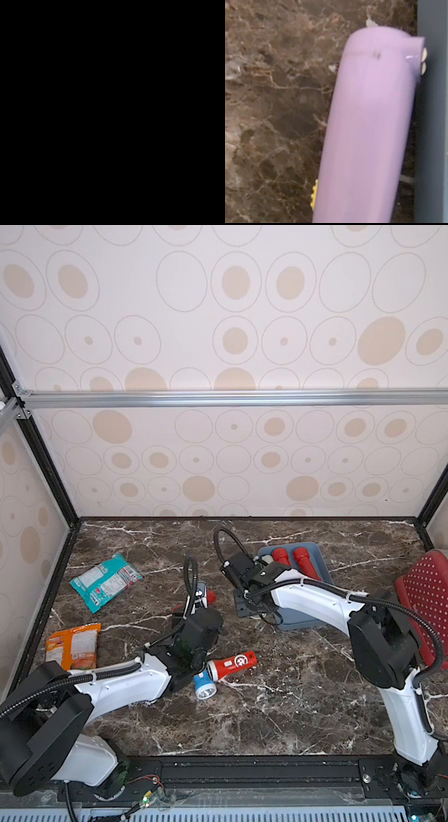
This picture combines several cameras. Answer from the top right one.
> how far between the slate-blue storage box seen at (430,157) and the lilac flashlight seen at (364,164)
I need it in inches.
1.3
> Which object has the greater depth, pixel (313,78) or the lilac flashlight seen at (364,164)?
pixel (313,78)
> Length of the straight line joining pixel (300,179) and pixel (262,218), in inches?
1.1
